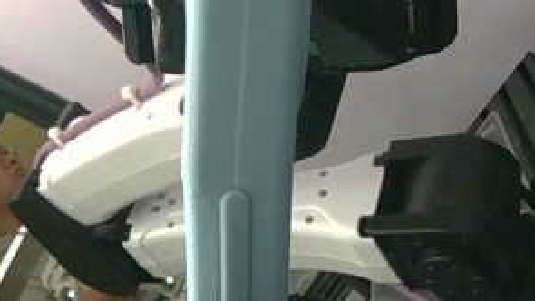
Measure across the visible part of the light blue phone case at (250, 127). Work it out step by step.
Real span ≈ 1.1 cm
Endpoints: (185, 127), (294, 127)
Span in the image = 294 - 185 = 109 px
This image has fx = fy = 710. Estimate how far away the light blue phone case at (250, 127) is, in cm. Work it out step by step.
Distance = focal length · real span / span in the image = 710 · 1.1 / 109 = 7.2 cm
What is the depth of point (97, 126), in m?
0.46
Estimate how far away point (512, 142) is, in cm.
62.5
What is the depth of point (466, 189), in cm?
37.8
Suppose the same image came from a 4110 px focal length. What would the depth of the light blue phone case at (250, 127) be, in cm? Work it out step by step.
Distance = focal length · real span / span in the image = 4110 · 1.1 / 109 = 41.5 cm
